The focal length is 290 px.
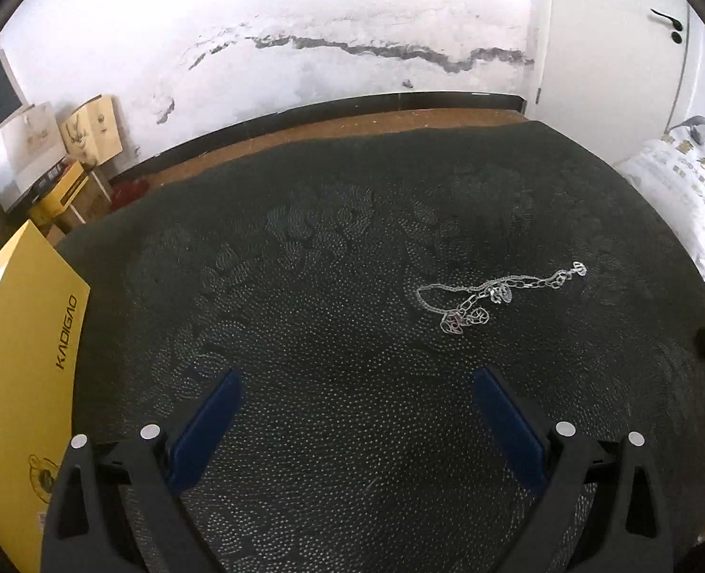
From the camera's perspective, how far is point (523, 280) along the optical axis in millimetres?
182

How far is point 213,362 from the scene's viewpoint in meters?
0.17

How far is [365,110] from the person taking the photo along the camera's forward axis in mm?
1300

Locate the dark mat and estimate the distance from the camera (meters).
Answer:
(335, 274), 0.198 meters

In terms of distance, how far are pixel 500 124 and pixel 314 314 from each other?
5.246 feet

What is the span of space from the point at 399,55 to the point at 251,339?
4.915ft

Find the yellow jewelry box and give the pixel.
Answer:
(26, 359)

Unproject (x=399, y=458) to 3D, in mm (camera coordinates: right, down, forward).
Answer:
(24, 87, 129)

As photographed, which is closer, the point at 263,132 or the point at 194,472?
the point at 194,472

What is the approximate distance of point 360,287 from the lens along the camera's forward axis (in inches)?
7.49

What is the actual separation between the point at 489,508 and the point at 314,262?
19.2 cm

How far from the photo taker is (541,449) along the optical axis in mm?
61

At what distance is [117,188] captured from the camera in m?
1.07

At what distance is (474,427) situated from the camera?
133 millimetres

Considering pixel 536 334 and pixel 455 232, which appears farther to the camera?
pixel 455 232

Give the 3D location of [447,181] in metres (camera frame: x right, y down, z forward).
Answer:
(0.088, -0.098, 0.250)

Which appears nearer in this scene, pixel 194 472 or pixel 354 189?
pixel 194 472

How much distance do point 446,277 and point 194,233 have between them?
0.722ft

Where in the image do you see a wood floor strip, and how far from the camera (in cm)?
[354,122], 127.4 cm

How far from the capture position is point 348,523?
0.11 m

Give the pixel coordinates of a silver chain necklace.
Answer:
(494,294)
